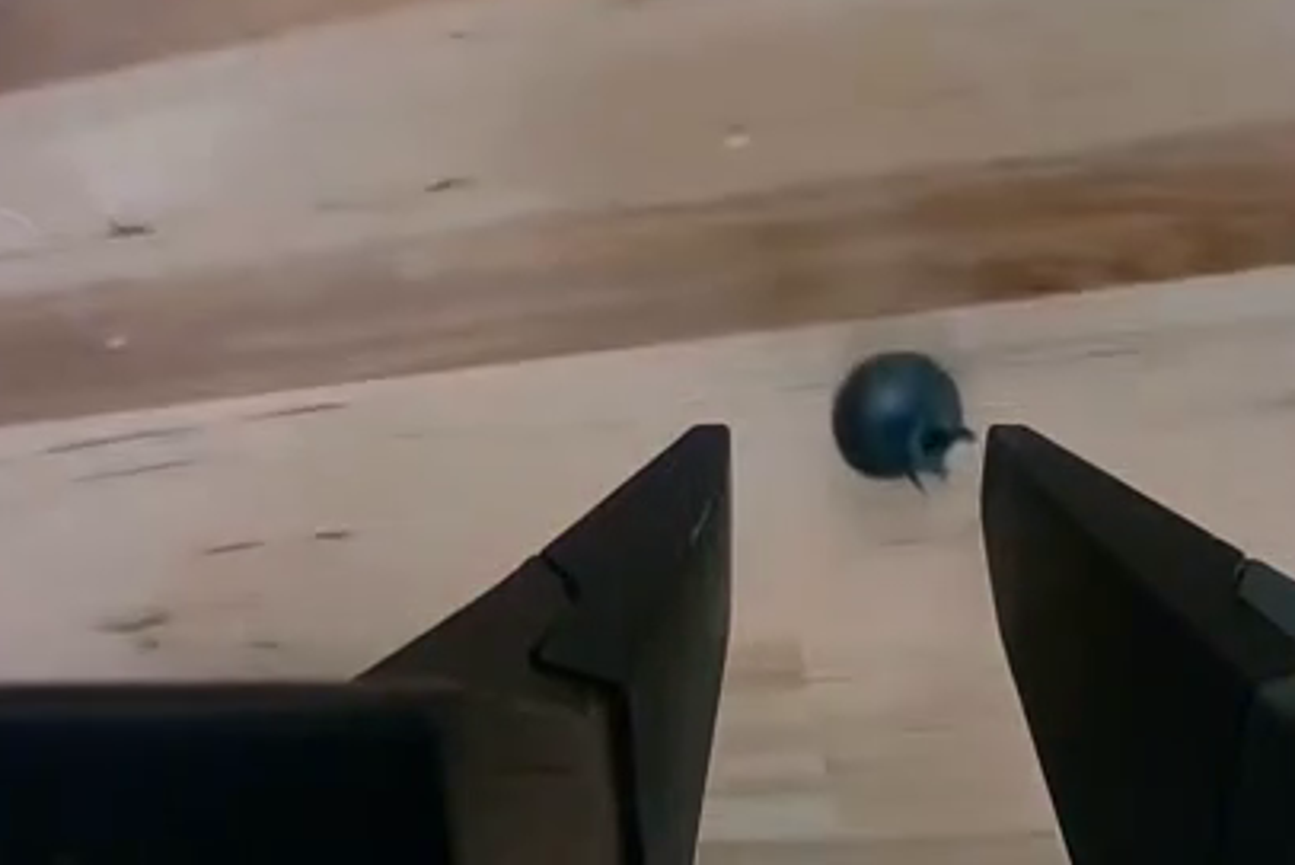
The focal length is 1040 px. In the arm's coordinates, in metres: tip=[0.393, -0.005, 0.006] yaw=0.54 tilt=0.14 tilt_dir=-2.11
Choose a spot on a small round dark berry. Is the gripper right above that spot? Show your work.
Small round dark berry: pixel (897, 413)
Spot straight below the gripper: (881, 420)
Error right in the picture ≈ 0.002 m
Error up in the picture ≈ 0.001 m
Picture right, in the arm's axes = (cos(yaw), sin(yaw)) = (cos(0.54), sin(0.54)) = (0.858, 0.514)
Picture up, in the arm's axes = (-sin(yaw), cos(yaw)) = (-0.514, 0.858)
Move = error right * picture right + error up * picture up = 0.002 * (0.858, 0.514) + 0.001 * (-0.514, 0.858) = (0.001, 0.002) m
New position = tip + move = (0.393, -0.005) + (0.001, 0.002) = (0.394, -0.003) m
Distance to move = sqrt(0.001^2 + 0.002^2) = 0.002 m
Lined up (within 0.02 m)? 0.002 < 0.02, so yes
